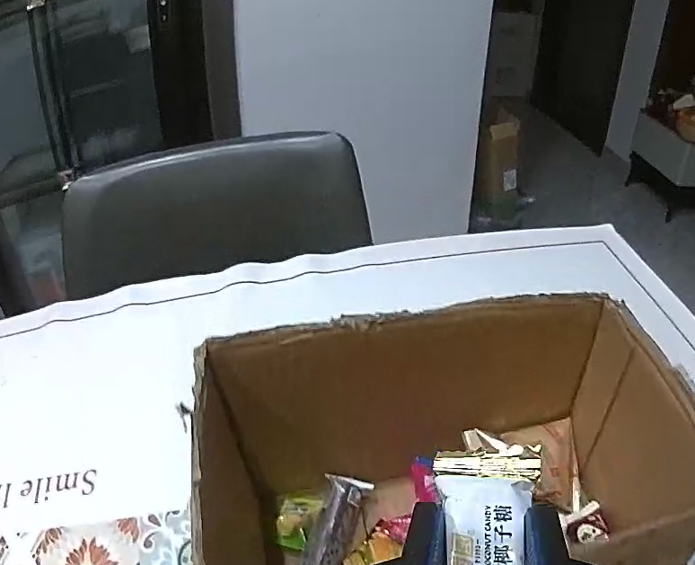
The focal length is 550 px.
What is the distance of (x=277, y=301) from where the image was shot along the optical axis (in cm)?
55.7

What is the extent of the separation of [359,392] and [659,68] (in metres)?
2.440

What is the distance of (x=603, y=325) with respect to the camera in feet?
0.974

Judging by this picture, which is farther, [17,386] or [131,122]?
[131,122]

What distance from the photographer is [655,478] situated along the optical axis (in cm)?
25.3

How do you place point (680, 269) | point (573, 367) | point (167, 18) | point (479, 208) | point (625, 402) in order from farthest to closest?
point (680, 269) > point (479, 208) > point (167, 18) > point (573, 367) > point (625, 402)

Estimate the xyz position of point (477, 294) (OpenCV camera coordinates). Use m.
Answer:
(0.130, 0.011, 0.546)

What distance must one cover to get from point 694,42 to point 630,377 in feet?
8.033

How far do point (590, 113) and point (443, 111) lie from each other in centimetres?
178.0

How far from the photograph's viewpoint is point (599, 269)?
0.575 m

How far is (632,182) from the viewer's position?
239.0cm

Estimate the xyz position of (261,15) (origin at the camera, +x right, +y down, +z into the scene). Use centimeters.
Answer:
(-22.1, -60.0, 114.0)

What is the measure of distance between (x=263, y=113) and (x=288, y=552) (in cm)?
113.3

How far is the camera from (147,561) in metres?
0.335

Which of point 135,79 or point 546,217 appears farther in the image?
point 546,217

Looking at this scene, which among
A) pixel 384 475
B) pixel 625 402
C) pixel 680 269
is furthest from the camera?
pixel 680 269

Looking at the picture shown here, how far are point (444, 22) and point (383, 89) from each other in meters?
0.218

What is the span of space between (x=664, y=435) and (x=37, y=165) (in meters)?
1.571

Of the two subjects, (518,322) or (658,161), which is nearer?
(518,322)

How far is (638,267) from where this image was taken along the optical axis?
1.899ft

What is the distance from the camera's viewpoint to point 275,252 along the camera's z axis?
0.644 m

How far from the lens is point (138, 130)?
1.352m

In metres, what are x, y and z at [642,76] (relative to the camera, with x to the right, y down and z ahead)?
(1.288, -1.022, 2.189)
